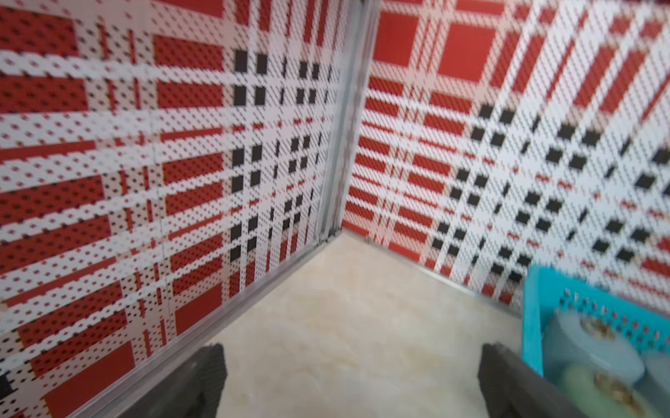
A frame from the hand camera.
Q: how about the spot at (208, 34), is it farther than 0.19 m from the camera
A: Yes.
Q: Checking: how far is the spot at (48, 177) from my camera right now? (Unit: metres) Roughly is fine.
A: 0.21 m.
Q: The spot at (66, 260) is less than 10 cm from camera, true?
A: No.
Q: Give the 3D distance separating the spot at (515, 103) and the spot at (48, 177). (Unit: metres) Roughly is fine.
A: 0.53 m.
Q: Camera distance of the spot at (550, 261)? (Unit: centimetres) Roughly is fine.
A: 45 cm.
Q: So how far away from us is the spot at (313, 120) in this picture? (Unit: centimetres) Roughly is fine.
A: 45 cm.
